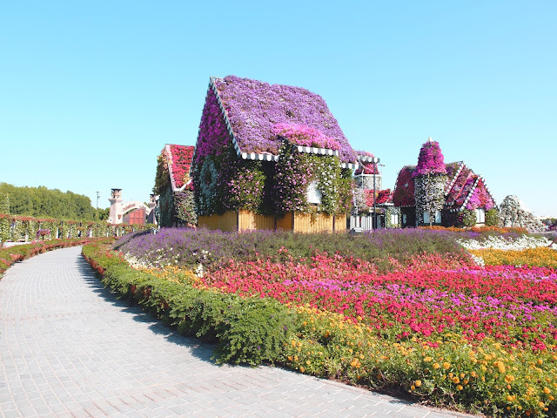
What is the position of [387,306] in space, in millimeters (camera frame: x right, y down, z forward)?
(2217, 1970, 8039)

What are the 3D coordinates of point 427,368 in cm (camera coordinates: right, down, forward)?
(179, 192, 475)

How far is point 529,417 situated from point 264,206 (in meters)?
14.1

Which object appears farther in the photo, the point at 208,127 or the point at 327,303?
the point at 208,127

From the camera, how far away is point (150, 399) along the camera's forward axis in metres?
4.75

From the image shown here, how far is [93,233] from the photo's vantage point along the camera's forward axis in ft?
168

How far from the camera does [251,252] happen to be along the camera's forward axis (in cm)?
1291

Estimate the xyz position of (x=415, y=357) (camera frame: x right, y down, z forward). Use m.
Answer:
(1.75, 1.90, 5.06)

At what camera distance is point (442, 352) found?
4.97m

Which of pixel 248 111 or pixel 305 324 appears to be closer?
pixel 305 324

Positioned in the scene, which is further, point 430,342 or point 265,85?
point 265,85

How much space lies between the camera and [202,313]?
6852 mm

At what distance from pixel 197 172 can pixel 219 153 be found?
13.7ft

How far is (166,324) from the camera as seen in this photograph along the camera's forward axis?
827cm

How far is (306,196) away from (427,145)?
23.5 metres

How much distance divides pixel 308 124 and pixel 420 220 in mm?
21988

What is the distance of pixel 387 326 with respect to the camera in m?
7.06

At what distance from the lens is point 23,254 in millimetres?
21594

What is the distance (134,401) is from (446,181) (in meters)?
36.5

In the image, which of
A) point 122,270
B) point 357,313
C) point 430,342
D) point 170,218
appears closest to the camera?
point 430,342

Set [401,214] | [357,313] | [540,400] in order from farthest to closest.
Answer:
[401,214], [357,313], [540,400]

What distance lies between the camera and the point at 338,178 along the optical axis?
1773 cm

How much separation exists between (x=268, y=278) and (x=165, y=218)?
896 inches
